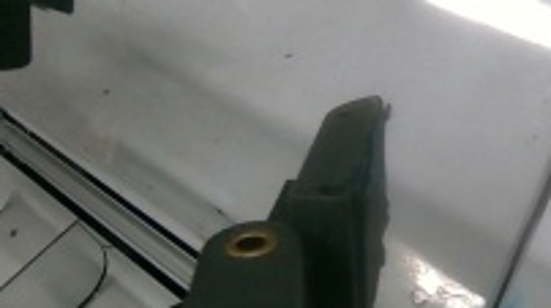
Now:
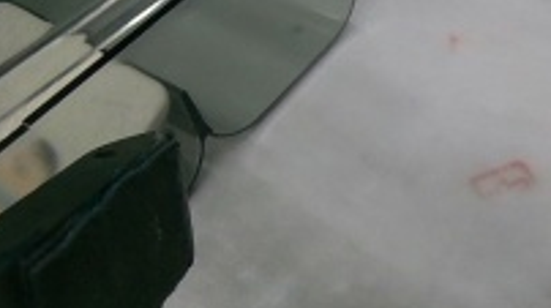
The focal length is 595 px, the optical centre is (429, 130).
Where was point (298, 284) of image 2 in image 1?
out of view
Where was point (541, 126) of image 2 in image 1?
out of view
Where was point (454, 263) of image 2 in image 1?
out of view
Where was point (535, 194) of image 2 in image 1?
out of view
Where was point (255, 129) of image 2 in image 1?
out of view
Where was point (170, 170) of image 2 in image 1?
on the gripper
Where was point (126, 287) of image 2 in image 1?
on the gripper
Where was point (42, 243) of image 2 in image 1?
on the gripper
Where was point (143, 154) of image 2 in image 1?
on the gripper
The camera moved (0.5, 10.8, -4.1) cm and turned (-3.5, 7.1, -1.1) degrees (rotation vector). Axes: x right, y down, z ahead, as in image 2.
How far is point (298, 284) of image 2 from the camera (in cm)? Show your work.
Same point in image 1: out of view, so can't triangulate
Depth ≈ 12.2 cm
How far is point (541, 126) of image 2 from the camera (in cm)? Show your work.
Same point in image 1: out of view, so can't triangulate
Depth ≈ 14.4 cm
